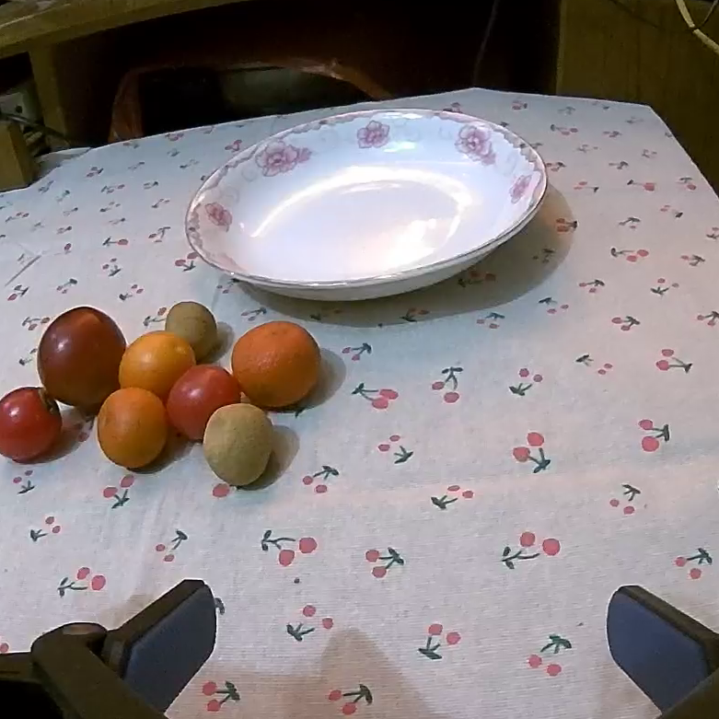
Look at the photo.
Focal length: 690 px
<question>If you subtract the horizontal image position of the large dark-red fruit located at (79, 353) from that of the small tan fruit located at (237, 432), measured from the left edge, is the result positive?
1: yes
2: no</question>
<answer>1</answer>
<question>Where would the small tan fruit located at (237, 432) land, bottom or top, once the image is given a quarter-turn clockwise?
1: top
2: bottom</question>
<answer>1</answer>
